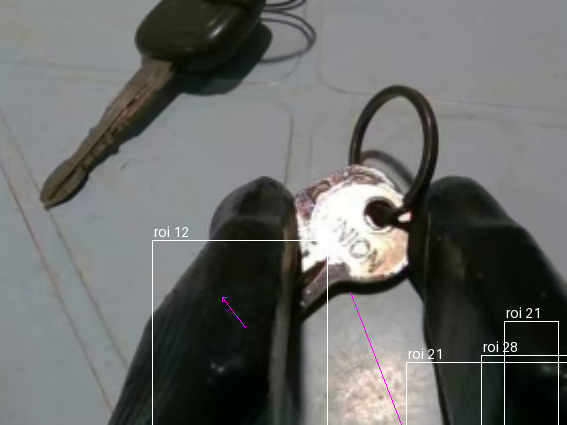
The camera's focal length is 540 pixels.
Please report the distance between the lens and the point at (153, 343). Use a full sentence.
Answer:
In camera coordinates, the point at (153, 343) has a depth of 6.9 centimeters.
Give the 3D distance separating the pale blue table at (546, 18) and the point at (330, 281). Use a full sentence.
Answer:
The estimated distance from the point at (330, 281) to the pale blue table at (546, 18) is 9.7 centimeters.
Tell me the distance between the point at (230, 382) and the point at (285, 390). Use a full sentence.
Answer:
A straight line from the point at (230, 382) to the point at (285, 390) would be 3.4 centimeters long.
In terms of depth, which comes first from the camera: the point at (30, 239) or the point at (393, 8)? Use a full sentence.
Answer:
In the depth comparison of the point at (30, 239) and the point at (393, 8), the closer one is the point at (30, 239).
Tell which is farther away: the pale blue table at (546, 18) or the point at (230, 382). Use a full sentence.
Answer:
Comparing the pale blue table at (546, 18) with the point at (230, 382), the object at greater depth is the pale blue table at (546, 18).
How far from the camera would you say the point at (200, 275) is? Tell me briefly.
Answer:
The point at (200, 275) sits 8.0 centimeters from the camera.
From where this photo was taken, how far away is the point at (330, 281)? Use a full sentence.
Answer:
The estimated depth of the point at (330, 281) from the camera is 9.9 centimeters.
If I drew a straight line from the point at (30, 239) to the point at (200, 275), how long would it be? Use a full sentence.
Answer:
The point at (200, 275) lies at a distance from the point at (30, 239) of about 5.8 centimeters.
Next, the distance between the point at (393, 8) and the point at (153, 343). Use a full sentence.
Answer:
As the crow flies, the point at (393, 8) to the point at (153, 343) is 11.7 centimeters.
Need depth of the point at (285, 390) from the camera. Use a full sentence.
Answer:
The camera sees the point at (285, 390) at a depth of 9.2 centimeters.
